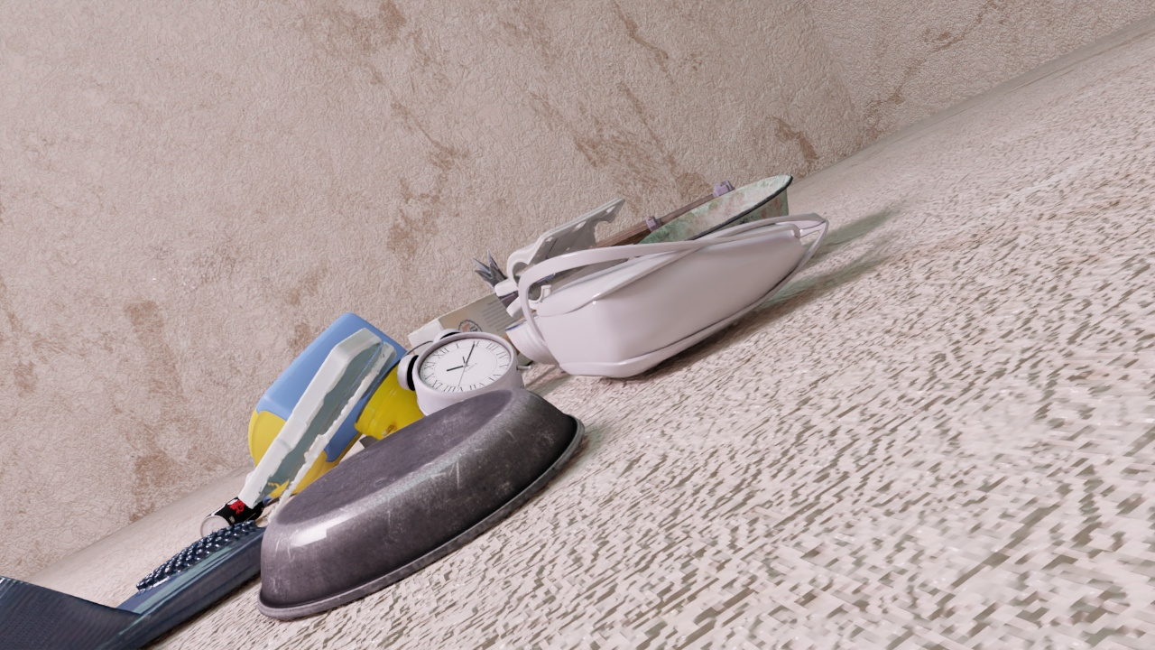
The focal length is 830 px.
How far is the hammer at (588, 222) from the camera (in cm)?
101.0
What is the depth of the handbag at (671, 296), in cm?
61.2
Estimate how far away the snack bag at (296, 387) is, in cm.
93.4
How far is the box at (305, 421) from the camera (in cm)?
76.6
